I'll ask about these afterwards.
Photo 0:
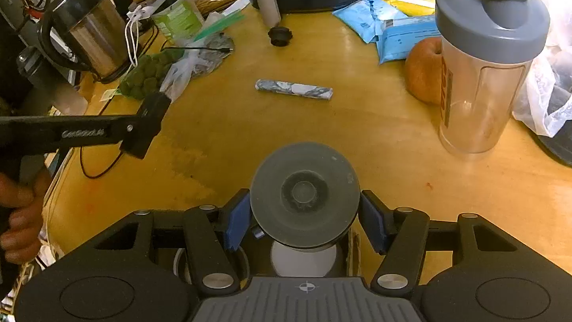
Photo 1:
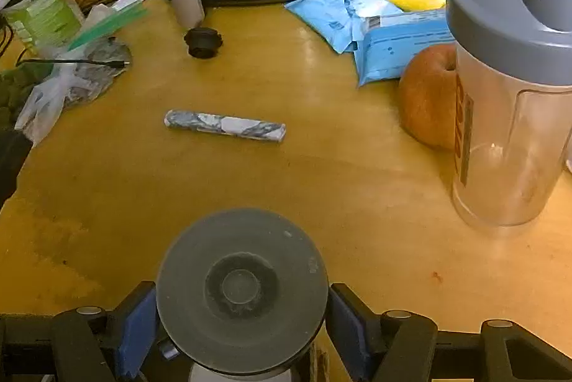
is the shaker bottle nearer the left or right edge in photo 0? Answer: right
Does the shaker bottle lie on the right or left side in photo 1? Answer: right
